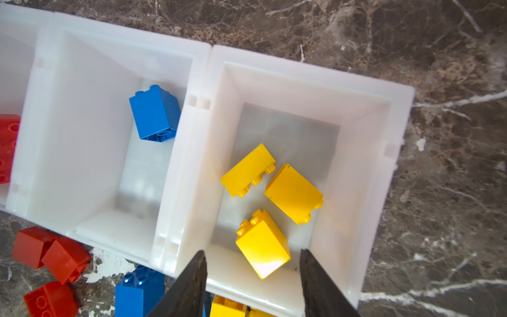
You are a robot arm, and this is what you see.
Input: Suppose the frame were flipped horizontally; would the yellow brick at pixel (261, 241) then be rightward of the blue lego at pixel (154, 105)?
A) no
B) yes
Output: A
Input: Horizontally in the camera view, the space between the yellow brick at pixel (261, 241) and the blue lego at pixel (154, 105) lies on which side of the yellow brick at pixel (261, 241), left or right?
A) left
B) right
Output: A
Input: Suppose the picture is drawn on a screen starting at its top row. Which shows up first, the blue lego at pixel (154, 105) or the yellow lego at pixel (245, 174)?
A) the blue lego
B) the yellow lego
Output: A
